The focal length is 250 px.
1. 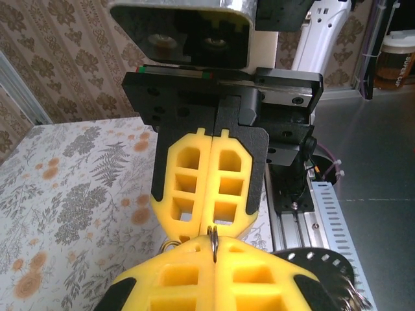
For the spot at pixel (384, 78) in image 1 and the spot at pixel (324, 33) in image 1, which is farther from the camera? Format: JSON {"estimate": "spot at pixel (384, 78) in image 1"}
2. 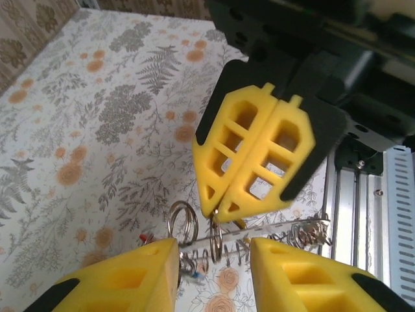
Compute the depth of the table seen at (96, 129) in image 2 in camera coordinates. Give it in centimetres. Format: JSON {"estimate_cm": 49.9}
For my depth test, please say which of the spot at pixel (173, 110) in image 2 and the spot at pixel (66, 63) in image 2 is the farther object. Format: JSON {"estimate": "spot at pixel (66, 63) in image 2"}
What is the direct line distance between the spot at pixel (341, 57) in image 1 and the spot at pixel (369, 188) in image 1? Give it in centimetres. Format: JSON {"estimate_cm": 37.9}
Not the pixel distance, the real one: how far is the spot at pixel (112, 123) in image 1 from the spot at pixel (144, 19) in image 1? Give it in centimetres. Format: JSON {"estimate_cm": 73.6}
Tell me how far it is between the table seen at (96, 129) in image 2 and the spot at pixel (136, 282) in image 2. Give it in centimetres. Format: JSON {"estimate_cm": 47.9}
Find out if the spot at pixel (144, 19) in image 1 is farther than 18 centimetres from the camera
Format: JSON {"estimate": false}
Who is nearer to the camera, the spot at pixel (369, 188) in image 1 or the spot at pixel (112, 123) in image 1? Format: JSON {"estimate": "spot at pixel (369, 188) in image 1"}
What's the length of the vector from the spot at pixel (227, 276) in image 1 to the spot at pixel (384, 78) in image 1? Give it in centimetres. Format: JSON {"estimate_cm": 80.6}
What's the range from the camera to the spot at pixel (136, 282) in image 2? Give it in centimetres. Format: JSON {"estimate_cm": 7.4}
